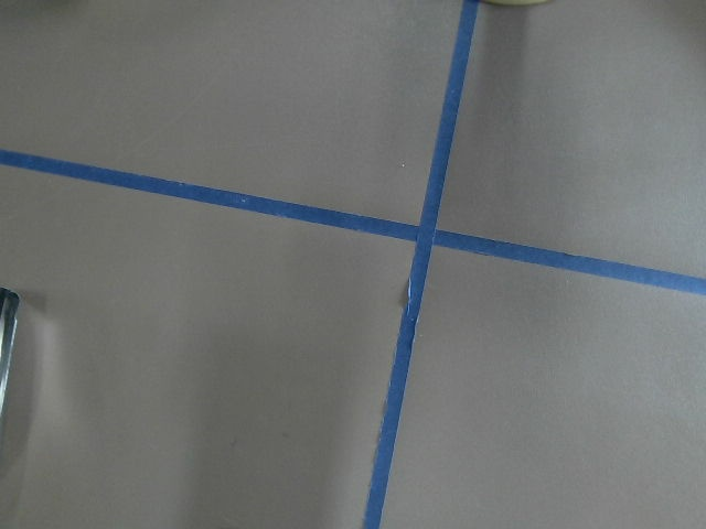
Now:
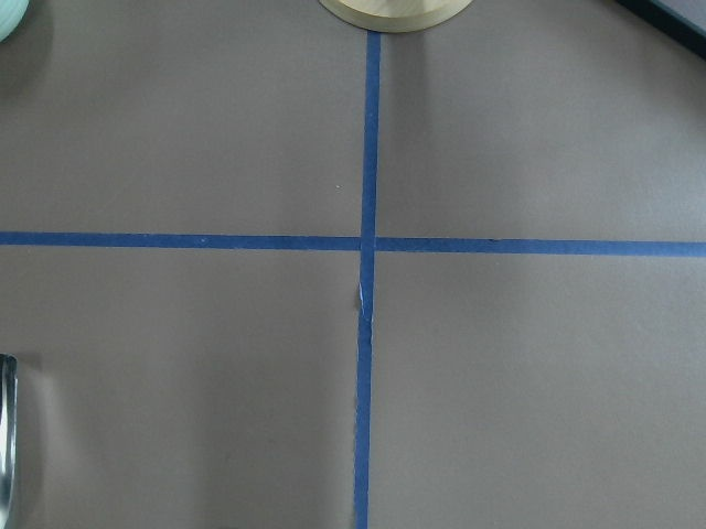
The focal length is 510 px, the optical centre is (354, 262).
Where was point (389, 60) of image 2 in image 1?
[484, 33]
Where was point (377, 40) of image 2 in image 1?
[474, 8]
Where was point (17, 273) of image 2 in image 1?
[33, 203]
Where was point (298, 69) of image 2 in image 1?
[379, 27]
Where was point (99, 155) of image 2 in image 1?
[143, 88]
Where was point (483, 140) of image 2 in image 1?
[575, 141]
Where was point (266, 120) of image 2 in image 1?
[334, 79]
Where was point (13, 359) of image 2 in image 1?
[16, 297]
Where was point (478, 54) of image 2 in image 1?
[585, 43]
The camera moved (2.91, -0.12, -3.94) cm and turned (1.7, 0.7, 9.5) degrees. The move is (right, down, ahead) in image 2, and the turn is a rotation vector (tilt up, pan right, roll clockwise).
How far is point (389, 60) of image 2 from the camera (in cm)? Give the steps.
Same point in image 1: (484, 33)
Lens distortion: small
Without the rotation = (484, 33) rotated by (-1.7, -0.7, -9.5) degrees = (438, 34)
Disparity in x = 438 - 389 = 49 px
Pixels from centre = 438 - 354 = 84 px
Depth = (focal length * move right - pixels from centre * move ahead) / disparity = (510 * 2.91 - 84 * (-3.94)) / 49 = (1484.1 - (-330.96)) / 49 = 1815.06 / 49 = 37.0 cm
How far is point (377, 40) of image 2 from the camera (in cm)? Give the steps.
Same point in image 1: (474, 8)
Lens distortion: small
Without the rotation = (474, 8) rotated by (-1.7, -0.7, -9.5) degrees = (424, 12)
Disparity in x = 424 - 377 = 47 px
Pixels from centre = 424 - 354 = 70 px
Depth = (focal length * move right - pixels from centre * move ahead) / disparity = (510 * 2.91 - 70 * (-3.94)) / 47 = (1484.1 - (-275.8)) / 47 = 1759.9 / 47 = 37.4 cm
